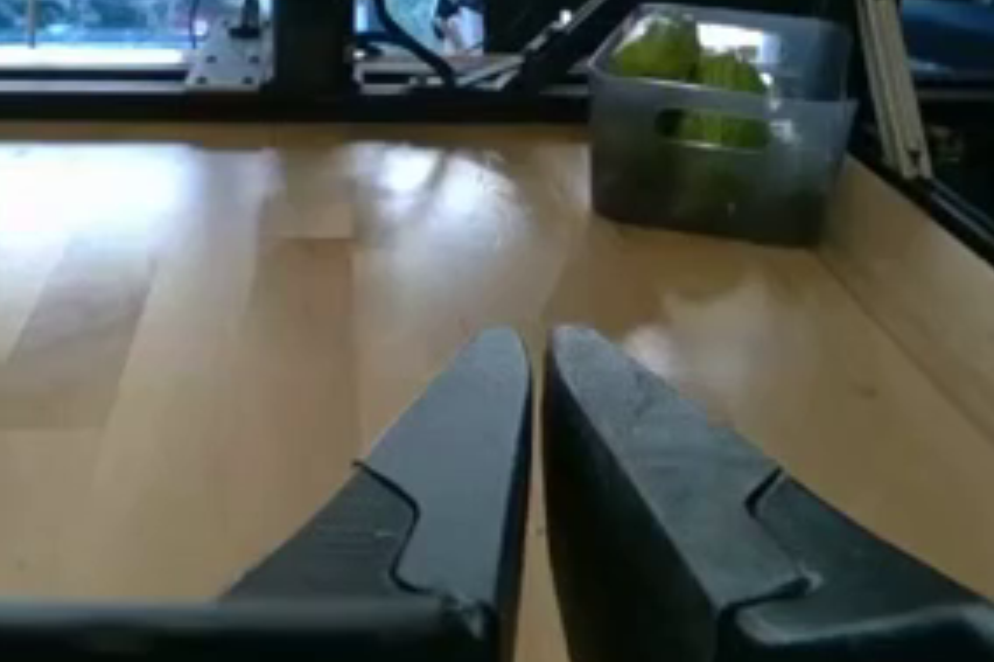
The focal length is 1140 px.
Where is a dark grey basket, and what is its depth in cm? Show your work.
Pixel: (750, 194)
Opposite edges: (592, 110), (846, 136)
Apparent size = sqrt((846 - 592)^2 + (136 - 110)^2) = 255 px
Actual size: about 13.0 cm
Distance = focal length * actual size / apparent size = 1140 * 13.0 / 255 = 58.1 cm
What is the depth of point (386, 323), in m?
0.508
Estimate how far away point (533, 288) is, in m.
0.549
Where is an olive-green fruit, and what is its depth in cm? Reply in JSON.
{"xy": [656, 54], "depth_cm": 65.7}
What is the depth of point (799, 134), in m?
0.575
